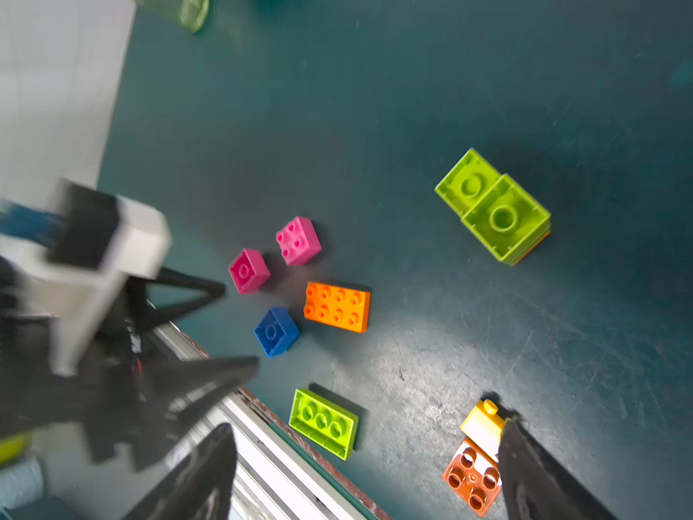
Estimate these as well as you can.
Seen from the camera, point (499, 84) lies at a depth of 9.0 inches.
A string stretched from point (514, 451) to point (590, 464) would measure 6.0 inches.
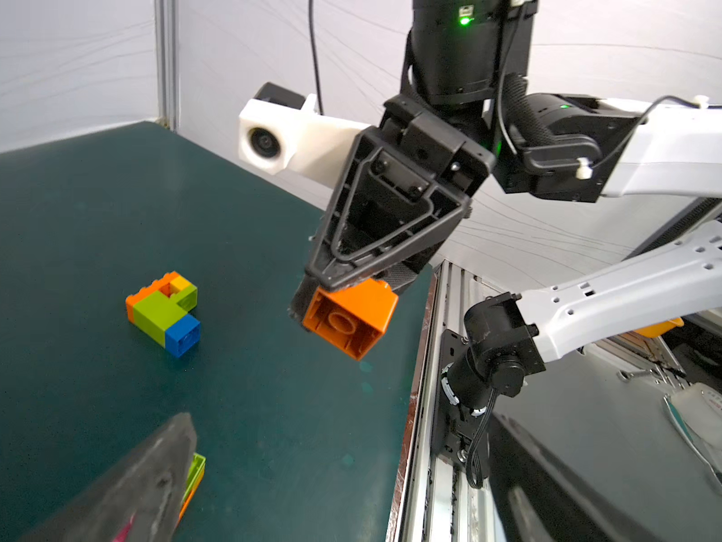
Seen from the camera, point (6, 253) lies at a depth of 12.9 inches.
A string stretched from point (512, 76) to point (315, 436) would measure 13.3 inches.
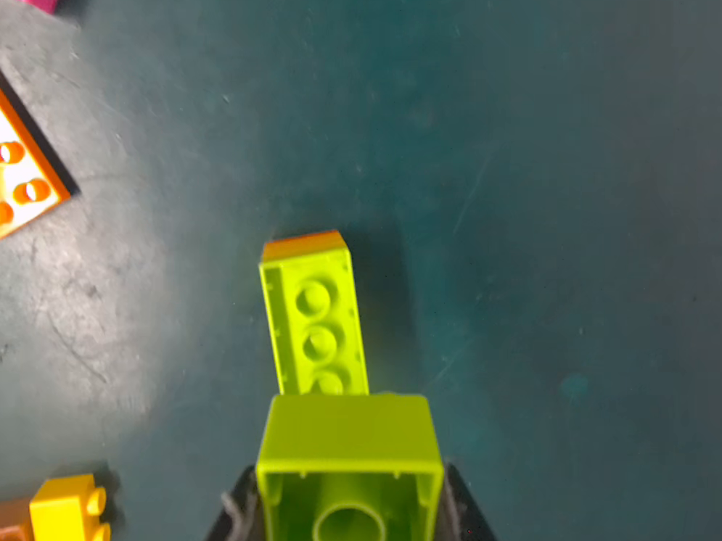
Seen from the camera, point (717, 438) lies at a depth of 10.8 inches.
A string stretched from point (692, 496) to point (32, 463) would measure 12.8 inches.
